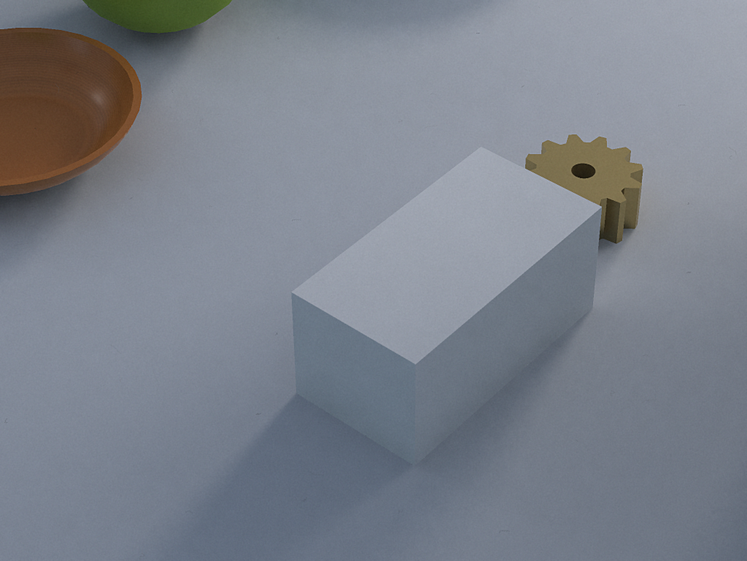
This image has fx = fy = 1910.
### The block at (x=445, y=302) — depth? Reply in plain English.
22.3 in or so.

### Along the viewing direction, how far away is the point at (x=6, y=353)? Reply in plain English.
Around 24.1 in.

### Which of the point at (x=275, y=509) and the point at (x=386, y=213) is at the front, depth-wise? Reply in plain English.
The closer one is the point at (x=275, y=509).

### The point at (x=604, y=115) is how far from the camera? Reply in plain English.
27.8 in from the camera.

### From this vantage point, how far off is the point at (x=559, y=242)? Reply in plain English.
I'd estimate 23.1 in.

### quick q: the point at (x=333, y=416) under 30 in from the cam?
yes

